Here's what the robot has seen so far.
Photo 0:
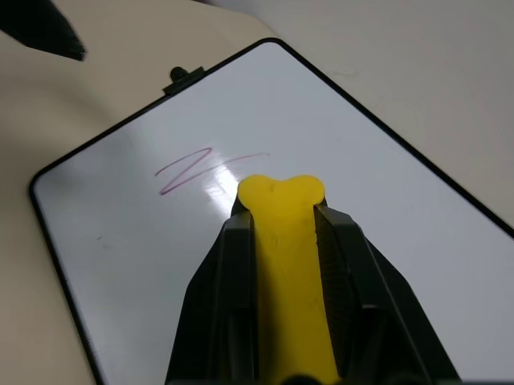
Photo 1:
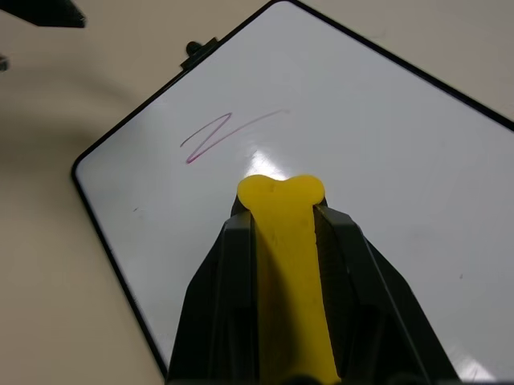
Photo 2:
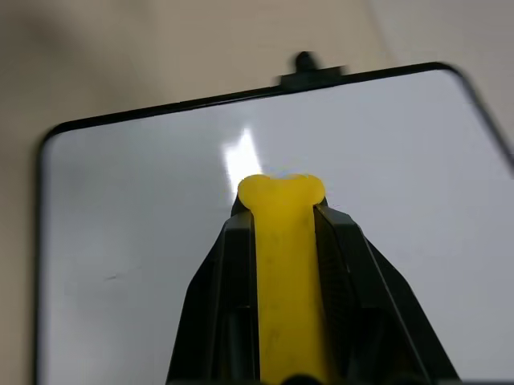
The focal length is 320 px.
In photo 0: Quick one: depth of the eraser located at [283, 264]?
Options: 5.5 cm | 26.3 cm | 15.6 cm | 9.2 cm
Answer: 9.2 cm
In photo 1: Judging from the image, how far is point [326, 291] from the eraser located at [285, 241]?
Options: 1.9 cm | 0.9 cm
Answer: 1.9 cm
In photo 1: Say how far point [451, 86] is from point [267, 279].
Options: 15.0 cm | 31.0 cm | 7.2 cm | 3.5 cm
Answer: 15.0 cm
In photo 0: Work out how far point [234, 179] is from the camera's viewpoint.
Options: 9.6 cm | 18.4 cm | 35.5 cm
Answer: 18.4 cm
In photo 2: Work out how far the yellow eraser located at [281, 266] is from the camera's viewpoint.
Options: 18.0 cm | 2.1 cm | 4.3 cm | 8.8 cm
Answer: 8.8 cm
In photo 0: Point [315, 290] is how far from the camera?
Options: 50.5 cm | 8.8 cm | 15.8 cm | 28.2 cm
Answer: 8.8 cm
